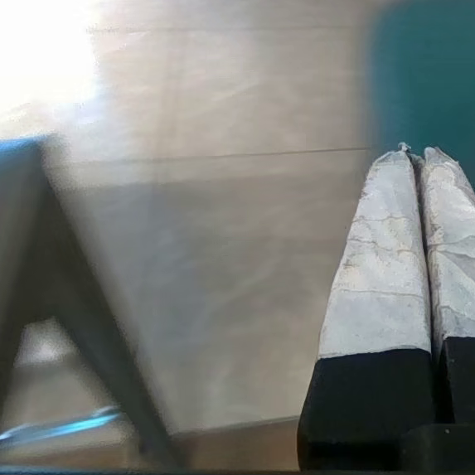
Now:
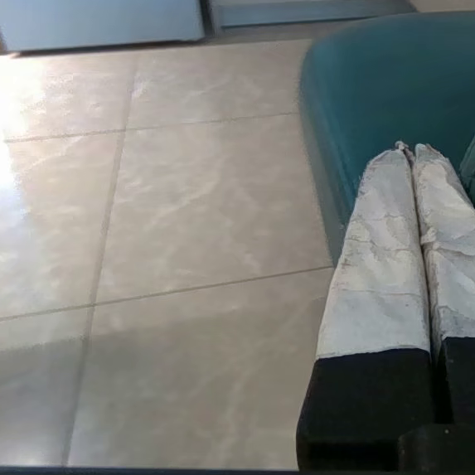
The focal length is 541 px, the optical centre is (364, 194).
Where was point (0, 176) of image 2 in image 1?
[82, 58]
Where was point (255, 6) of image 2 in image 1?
out of view
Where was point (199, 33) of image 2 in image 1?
out of view
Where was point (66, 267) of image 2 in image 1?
[141, 131]
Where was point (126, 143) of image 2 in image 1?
[184, 40]
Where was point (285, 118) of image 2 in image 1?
[324, 32]
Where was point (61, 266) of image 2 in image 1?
[136, 130]
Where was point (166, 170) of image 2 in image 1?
[220, 65]
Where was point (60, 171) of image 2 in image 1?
[128, 57]
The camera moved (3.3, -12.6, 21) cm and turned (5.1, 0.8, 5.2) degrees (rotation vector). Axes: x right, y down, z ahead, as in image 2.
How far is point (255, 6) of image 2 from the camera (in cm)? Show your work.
Same point in image 1: out of view, so can't triangulate
Estimated depth ~ 186.2 cm
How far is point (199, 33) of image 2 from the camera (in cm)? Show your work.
Same point in image 1: out of view, so can't triangulate
Estimated depth ~ 179.0 cm
